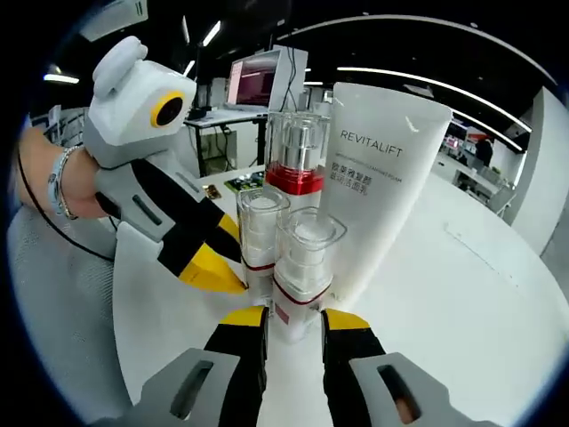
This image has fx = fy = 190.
Operator: From where this photo was taken, how far away is the Revitalift tube at column 378, row 187? In cm, please.
Robot: around 7.7 cm
Operator: From where this photo was taken, how far away is the surface at column 178, row 271? In cm, please.
Robot: around 9.8 cm
Operator: From where this photo was taken, how far away is the surface at column 433, row 350? In cm, please.
Robot: around 12.7 cm
Operator: From where this photo was taken, how far away is the surface at column 234, row 122? In cm, please.
Robot: around 48.7 cm
Operator: From where this photo was taken, how far away is the surface at column 270, row 221? In cm, please.
Robot: around 9.6 cm
